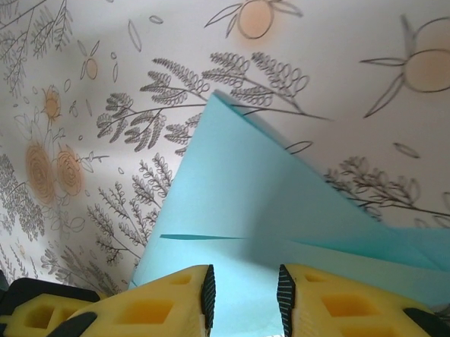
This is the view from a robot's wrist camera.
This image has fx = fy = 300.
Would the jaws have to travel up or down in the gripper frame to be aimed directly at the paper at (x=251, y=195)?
Up
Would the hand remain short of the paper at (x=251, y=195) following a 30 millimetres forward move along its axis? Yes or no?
No
